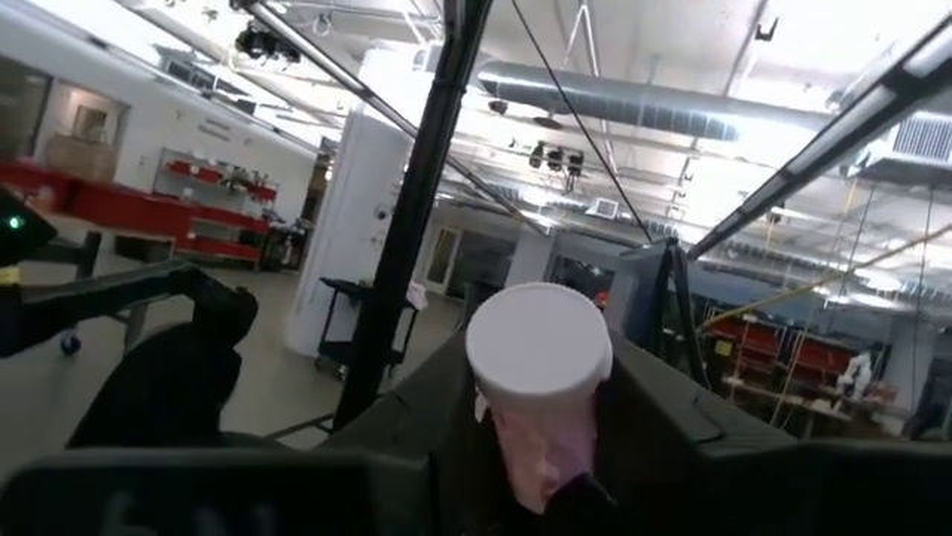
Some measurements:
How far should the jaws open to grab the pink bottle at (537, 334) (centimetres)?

2.3 cm.

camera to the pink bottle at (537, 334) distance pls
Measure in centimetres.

8.8 cm.

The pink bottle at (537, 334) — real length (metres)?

0.040 m.

